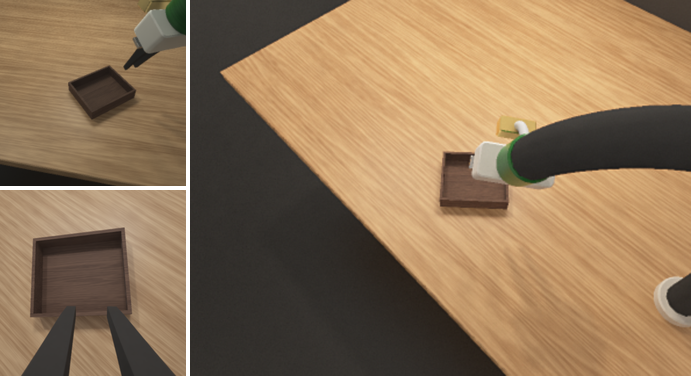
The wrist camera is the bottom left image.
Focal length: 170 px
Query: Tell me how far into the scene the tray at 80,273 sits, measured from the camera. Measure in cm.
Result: 27.8 centimeters, roughly.
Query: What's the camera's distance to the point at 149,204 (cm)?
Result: 29.0 centimeters from the camera.
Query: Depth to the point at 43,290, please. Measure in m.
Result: Somewhere near 0.281 meters.
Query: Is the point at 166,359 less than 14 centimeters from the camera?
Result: no
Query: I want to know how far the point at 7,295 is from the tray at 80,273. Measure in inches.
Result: approx 5.4 inches
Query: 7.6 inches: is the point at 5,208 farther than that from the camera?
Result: yes
